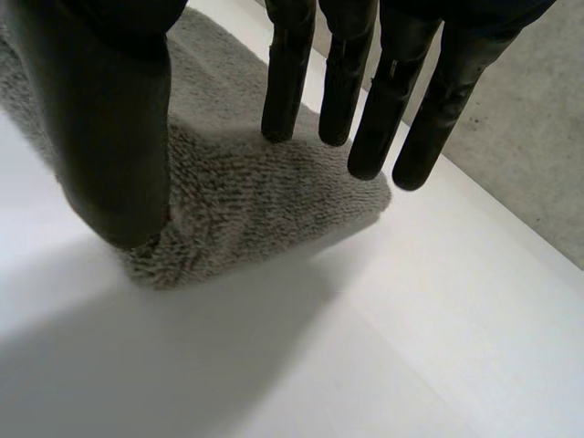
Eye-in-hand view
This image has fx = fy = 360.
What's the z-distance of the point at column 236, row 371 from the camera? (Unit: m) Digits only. 0.146
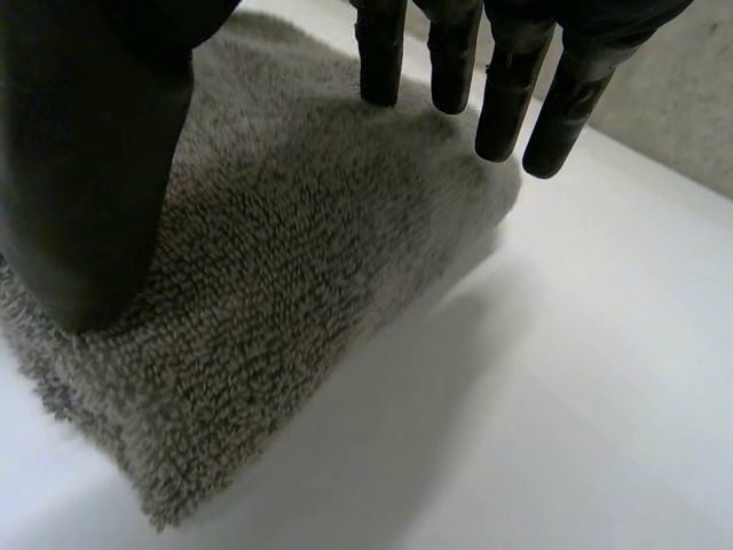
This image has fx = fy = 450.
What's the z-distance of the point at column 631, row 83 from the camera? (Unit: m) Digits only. 0.577
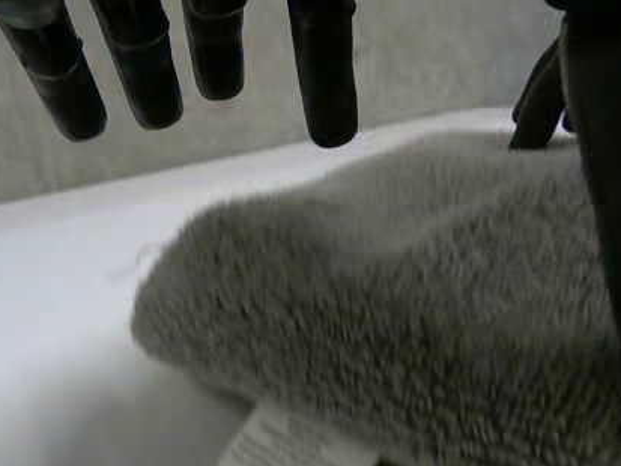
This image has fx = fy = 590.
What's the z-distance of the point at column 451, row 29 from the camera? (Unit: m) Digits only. 0.889
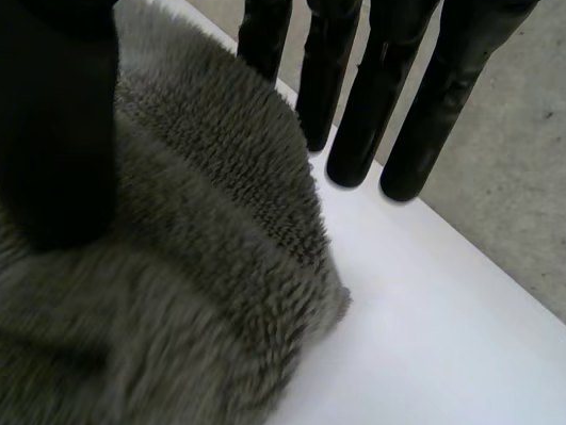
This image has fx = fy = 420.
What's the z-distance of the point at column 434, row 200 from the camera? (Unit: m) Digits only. 0.515
